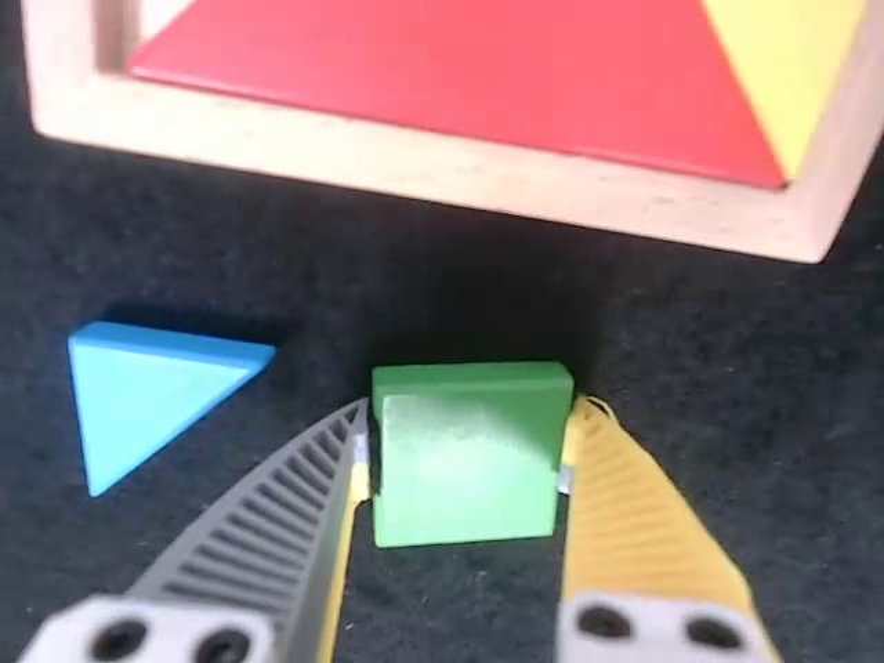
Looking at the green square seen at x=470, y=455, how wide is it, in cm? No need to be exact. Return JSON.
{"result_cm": 3}
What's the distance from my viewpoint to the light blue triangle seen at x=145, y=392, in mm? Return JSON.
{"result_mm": 109}
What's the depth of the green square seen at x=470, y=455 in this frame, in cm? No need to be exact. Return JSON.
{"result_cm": 11}
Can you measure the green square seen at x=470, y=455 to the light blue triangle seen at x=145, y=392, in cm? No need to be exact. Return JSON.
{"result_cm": 6}
